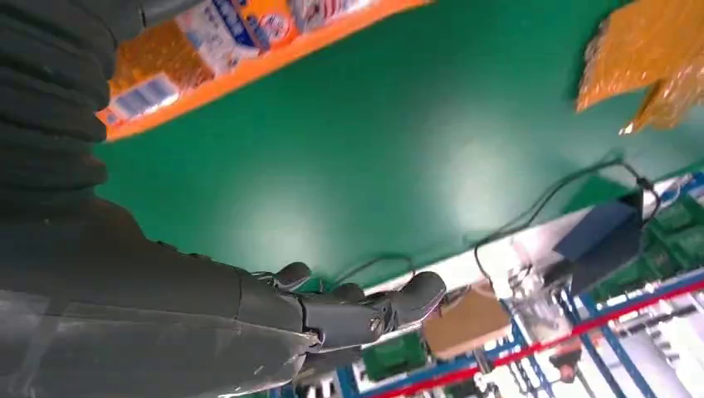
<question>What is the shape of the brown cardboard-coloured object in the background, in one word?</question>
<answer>Rectangular</answer>
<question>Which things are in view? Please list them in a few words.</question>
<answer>Black robotic hand, green surface, orange packaging, amber wrapping, black cable, brown box, red bar</answer>
<question>Compute the depth of the point at (250, 32) in camera coordinates. No need to be exact.</question>
<answer>The depth is 0.17m.</answer>
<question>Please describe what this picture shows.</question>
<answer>A black robotic hand extends over a green surface, with orange packaging near the top edge, amber translucent wrapping at the upper right, and a cluttered area with cables and a red bar at the lower right.</answer>
<question>Is the point at (295, 31) nearer than 0.3m to the camera or not? Return a boolean.</question>
<answer>true</answer>
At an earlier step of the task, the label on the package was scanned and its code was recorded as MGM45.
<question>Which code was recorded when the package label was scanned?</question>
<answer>The recorded code was MGM45.</answer>
<question>Give the depth of the point at (246, 36) relative to the camera. No need to be exact.</question>
<answer>Looks like 0.17m.</answer>
<question>What's the depth of the point at (344, 20) in this frame? No need to be exact.</question>
<answer>About 0.19m.</answer>
